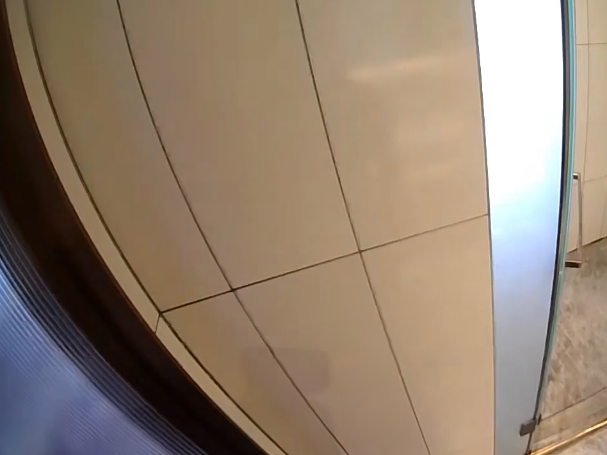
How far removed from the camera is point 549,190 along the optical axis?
574 mm

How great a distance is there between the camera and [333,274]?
1.909 ft

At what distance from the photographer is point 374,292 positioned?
0.605 metres

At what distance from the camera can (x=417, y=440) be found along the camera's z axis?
2.892 feet

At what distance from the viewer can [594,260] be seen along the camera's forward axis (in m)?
1.811

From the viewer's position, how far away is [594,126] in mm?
1573

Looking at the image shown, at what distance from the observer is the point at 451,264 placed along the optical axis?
1.915 ft

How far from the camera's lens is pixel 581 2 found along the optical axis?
1.271 meters
